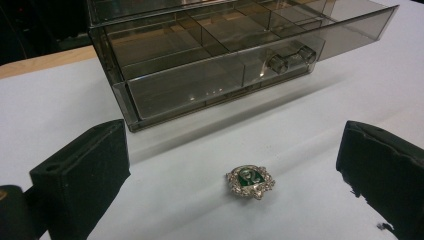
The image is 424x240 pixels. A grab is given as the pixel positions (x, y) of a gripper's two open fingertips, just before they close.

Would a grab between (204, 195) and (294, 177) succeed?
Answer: Yes

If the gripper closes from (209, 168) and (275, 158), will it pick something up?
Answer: No

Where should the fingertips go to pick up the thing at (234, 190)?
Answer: [[221, 192], [278, 178]]

